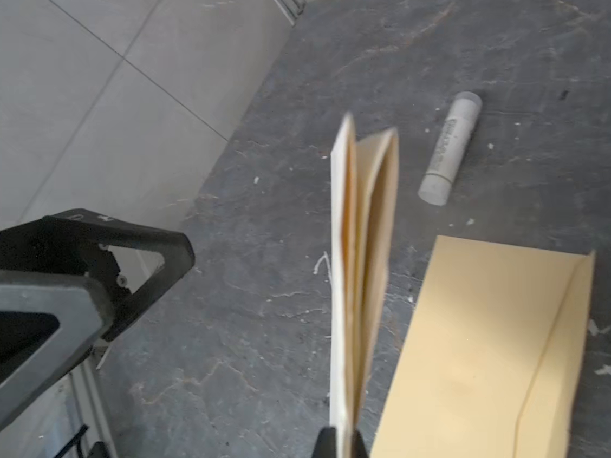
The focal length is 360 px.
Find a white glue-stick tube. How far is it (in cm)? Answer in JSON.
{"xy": [461, 118], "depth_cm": 32.1}
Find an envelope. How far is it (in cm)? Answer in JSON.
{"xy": [468, 452], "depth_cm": 23.8}
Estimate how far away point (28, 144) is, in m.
0.540
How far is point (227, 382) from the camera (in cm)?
40.1
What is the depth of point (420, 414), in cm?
26.5
